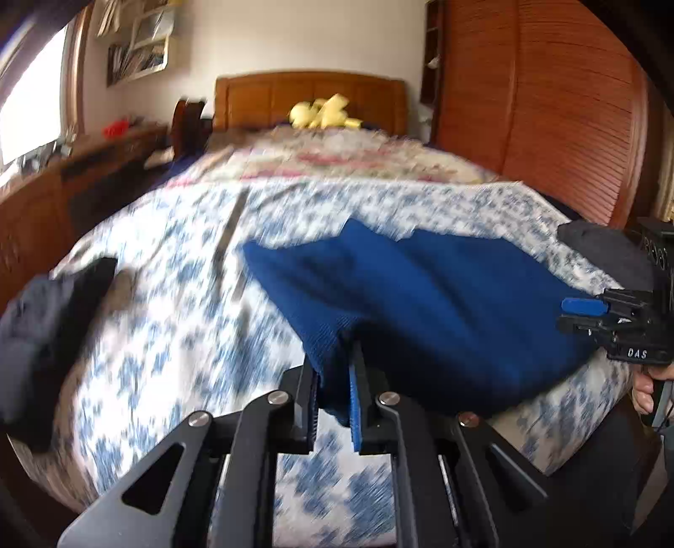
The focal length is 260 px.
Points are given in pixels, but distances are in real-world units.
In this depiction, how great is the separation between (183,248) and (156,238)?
4.01 inches

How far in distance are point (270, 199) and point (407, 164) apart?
0.682m

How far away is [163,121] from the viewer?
141.5 cm

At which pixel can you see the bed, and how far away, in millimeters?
(177, 320), 272 millimeters

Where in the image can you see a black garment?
(46, 320)

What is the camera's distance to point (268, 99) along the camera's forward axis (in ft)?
4.818

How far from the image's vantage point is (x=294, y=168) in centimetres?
84.3

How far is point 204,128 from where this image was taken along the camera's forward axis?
1.322 meters

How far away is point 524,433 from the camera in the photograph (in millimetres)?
157

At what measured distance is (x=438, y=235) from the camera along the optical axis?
1.337ft

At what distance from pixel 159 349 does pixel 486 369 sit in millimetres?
326

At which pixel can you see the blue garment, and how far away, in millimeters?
(429,304), 264 millimeters

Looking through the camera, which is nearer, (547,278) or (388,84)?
(547,278)

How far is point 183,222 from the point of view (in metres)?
0.479

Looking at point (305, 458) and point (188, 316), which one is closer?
point (305, 458)

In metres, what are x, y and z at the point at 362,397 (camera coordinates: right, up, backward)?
(0.009, -0.038, -0.079)

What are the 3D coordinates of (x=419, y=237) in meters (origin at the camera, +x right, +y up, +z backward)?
(0.137, 0.069, -0.400)

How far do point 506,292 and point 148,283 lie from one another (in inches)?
20.22

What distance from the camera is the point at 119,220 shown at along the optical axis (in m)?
0.501

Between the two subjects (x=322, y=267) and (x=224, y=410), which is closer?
(x=224, y=410)
